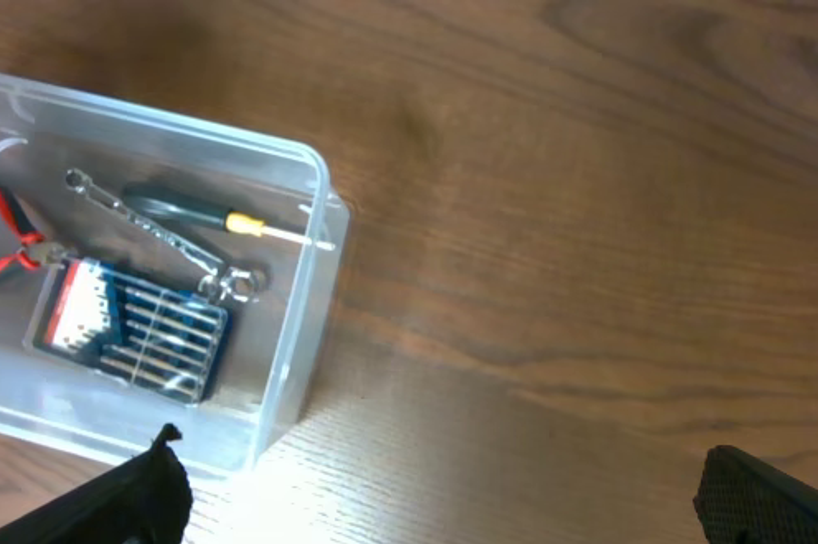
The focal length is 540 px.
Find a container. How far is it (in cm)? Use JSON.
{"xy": [9, 129], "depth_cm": 39.8}
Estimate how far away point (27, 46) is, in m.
0.40
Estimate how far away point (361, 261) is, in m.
0.37
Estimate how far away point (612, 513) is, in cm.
34.9
